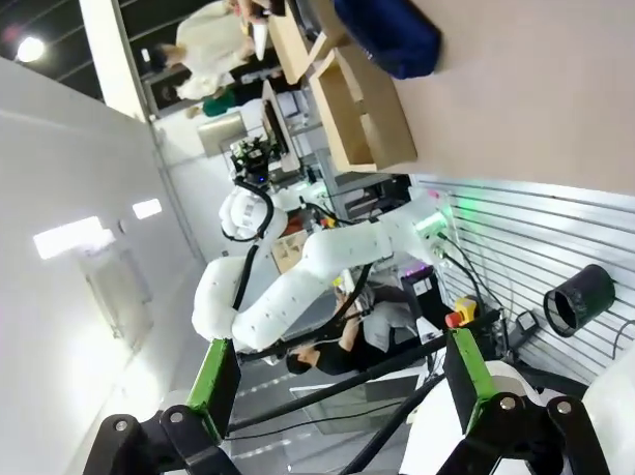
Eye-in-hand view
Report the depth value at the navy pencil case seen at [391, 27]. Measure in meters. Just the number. 0.475
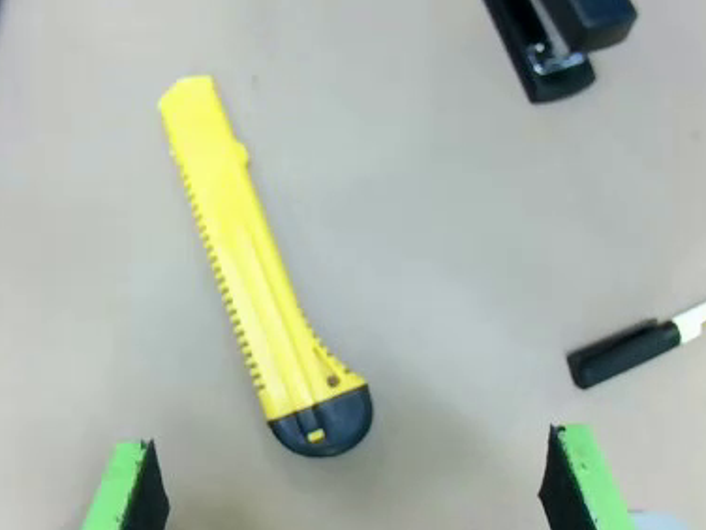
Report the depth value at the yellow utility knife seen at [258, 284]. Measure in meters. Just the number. 0.228
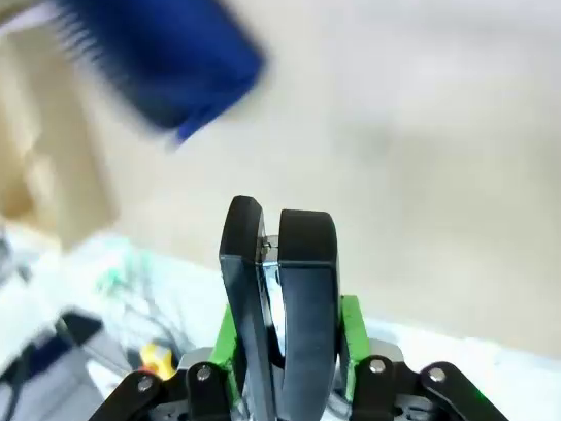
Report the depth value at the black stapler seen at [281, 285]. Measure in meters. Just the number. 0.115
